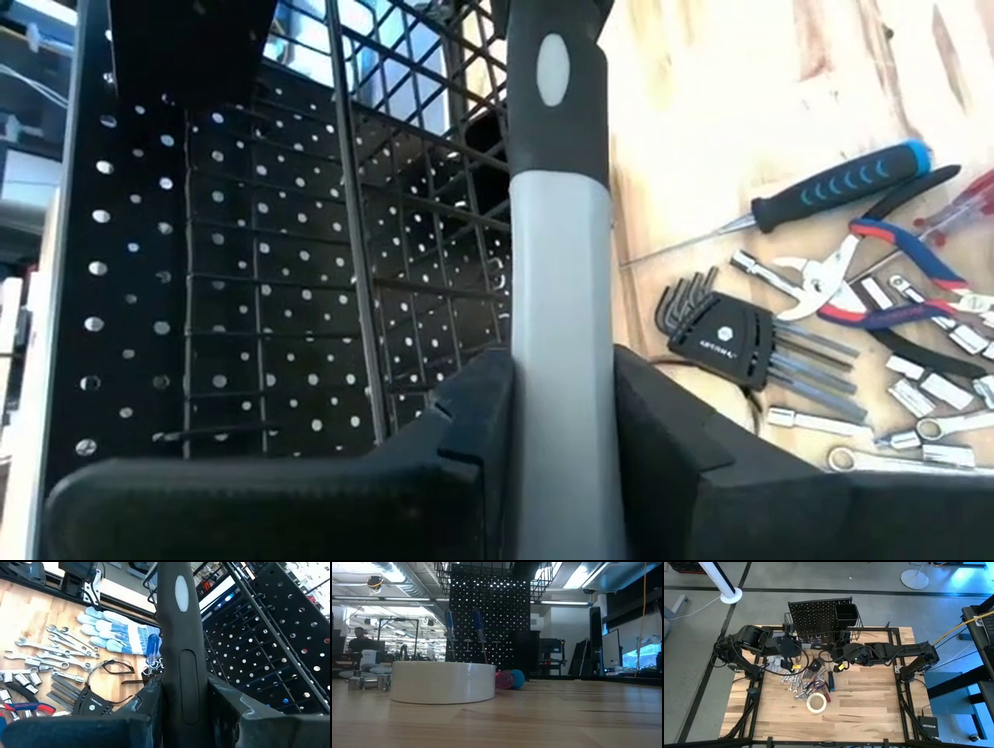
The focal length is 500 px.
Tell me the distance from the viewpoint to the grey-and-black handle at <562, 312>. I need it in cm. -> 9.4
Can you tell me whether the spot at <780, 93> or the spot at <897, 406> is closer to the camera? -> spot at <897, 406>
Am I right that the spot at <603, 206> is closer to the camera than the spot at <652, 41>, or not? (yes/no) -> yes
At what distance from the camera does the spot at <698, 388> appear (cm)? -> 45.7
